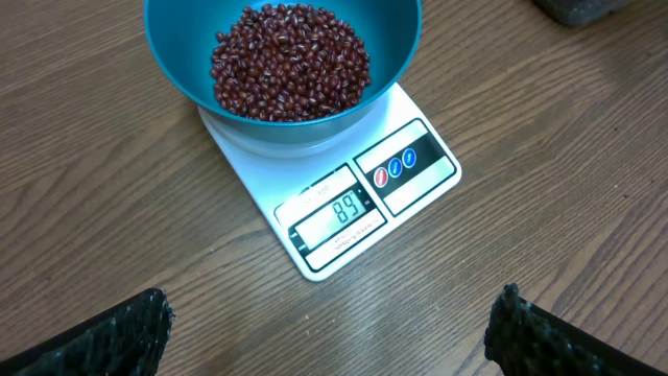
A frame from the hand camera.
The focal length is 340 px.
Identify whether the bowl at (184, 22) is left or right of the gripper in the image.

left

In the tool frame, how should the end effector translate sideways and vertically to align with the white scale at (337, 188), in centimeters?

right 0.2 cm, down 4.0 cm

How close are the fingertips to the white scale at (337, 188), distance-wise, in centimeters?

around 16.5 cm

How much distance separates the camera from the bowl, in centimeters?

around 22.8 cm

